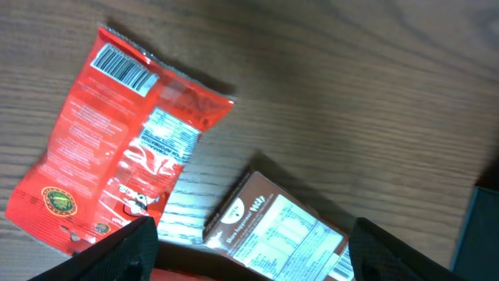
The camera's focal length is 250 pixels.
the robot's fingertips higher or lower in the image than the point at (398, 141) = lower
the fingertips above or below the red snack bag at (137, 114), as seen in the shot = below
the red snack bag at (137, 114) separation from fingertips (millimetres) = 129
